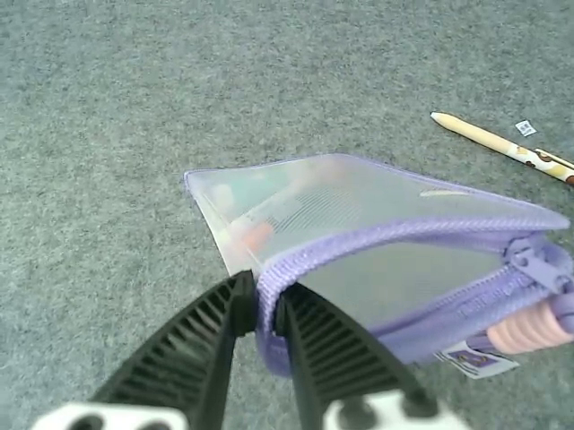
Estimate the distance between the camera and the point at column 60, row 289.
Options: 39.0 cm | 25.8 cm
25.8 cm
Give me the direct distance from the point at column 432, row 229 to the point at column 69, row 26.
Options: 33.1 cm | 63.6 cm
33.1 cm
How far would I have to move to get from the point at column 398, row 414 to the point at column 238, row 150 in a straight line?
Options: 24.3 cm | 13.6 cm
24.3 cm
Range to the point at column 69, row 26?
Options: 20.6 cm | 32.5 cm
32.5 cm
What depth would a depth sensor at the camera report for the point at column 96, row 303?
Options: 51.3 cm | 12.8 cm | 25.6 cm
25.6 cm
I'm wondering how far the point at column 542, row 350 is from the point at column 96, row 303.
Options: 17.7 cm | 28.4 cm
28.4 cm
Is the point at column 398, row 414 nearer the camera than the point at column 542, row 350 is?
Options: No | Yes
Yes
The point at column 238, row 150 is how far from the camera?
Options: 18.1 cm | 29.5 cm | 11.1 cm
29.5 cm
